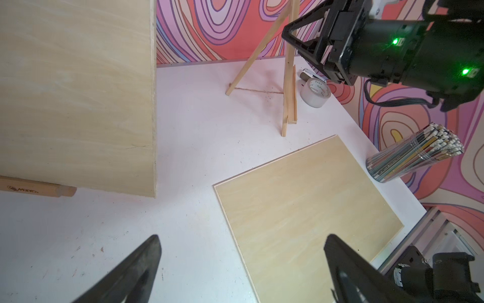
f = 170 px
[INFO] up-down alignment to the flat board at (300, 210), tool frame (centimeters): down: 22
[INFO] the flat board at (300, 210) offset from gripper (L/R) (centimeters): right: 14
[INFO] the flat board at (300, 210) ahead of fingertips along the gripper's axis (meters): 0.24
